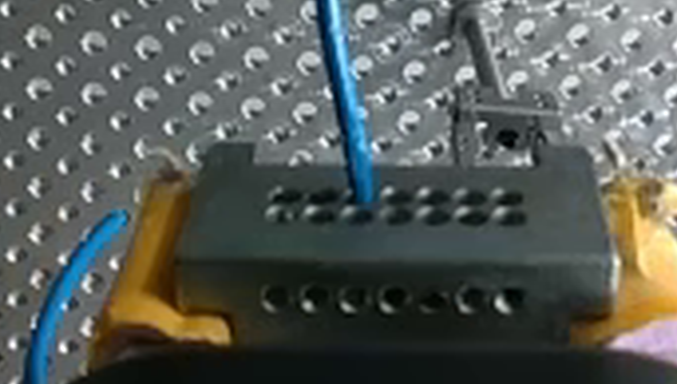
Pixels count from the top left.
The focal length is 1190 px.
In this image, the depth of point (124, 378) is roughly 0.09m.
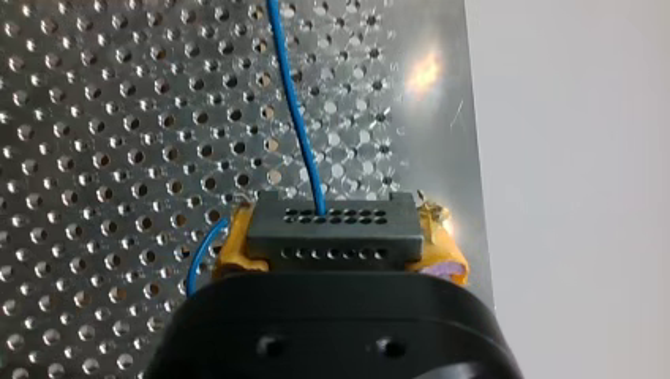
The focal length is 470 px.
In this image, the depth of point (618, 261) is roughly 0.34m.
